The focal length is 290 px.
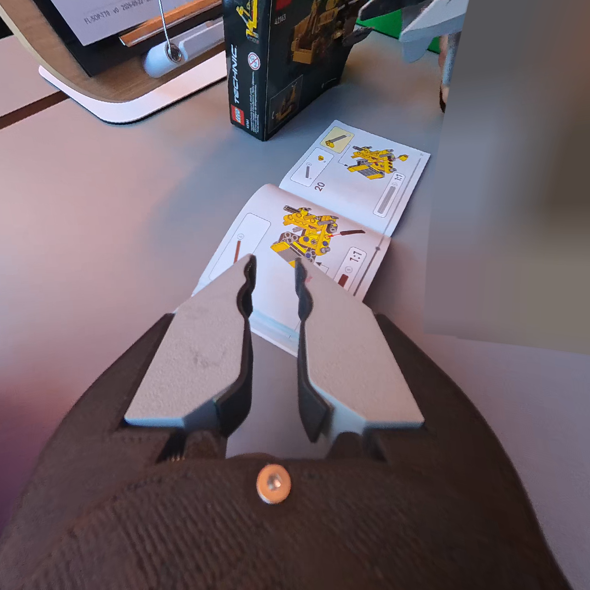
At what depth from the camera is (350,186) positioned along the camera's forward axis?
0.800 feet

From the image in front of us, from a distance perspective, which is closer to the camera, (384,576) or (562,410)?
(384,576)

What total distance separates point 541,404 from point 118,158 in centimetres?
36.2

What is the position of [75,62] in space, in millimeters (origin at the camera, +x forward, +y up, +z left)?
(167, 148, 140)

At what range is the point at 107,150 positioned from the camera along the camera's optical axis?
246mm

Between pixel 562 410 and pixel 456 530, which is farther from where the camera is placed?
pixel 562 410

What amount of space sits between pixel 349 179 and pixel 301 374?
216mm

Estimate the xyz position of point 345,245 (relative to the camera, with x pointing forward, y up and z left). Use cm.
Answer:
(18.8, 3.2, -3.2)

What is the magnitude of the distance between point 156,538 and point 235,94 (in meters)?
0.296

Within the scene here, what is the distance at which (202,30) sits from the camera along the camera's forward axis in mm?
208

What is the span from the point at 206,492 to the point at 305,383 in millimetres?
32

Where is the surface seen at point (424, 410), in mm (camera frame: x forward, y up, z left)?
(69, -26, -30)

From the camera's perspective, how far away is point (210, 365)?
0.076m

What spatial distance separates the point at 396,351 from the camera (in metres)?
0.084

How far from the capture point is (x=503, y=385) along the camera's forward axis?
0.182 metres

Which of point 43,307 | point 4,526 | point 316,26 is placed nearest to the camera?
point 4,526

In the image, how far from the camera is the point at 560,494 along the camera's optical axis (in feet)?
0.518

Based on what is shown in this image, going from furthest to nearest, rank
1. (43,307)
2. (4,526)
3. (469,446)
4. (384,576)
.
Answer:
(43,307) → (4,526) → (469,446) → (384,576)

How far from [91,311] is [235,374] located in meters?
0.156

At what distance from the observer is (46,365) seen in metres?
0.159

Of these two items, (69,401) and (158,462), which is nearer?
(158,462)

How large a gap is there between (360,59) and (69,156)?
357mm

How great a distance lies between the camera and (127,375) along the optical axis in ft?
0.235
